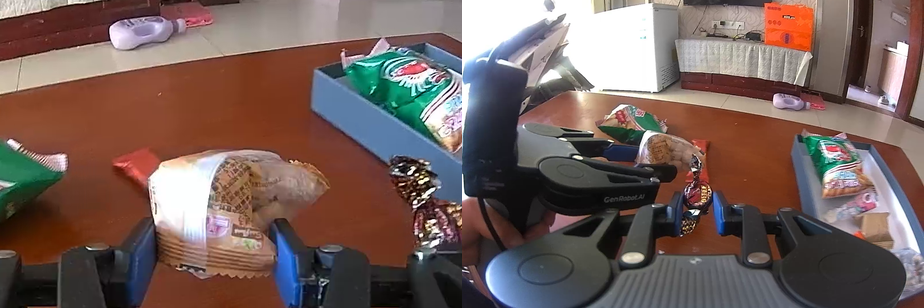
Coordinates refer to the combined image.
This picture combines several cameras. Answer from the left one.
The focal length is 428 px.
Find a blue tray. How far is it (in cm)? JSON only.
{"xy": [364, 113], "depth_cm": 32.4}
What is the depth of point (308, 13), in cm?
219.3
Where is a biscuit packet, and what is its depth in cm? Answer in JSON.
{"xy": [224, 204], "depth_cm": 13.3}
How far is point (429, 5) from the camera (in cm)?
252.6
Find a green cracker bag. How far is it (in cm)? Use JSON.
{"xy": [409, 89], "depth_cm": 31.1}
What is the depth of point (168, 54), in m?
1.705
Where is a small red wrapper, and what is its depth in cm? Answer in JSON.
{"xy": [136, 165], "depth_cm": 30.9}
